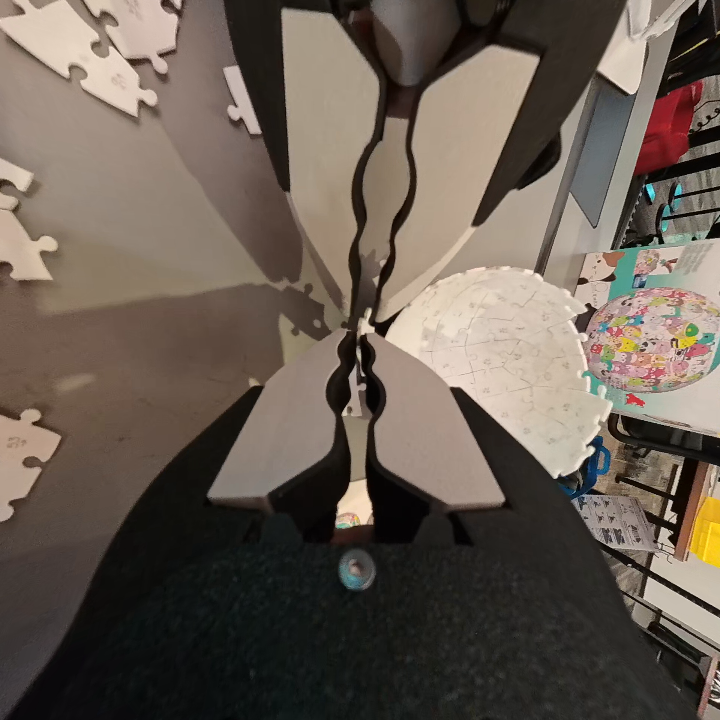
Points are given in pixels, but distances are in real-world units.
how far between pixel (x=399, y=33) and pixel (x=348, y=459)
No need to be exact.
I'd say 12 centimeters.
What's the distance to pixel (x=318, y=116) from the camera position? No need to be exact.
About 9 centimeters.
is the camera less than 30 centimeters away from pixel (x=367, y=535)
yes
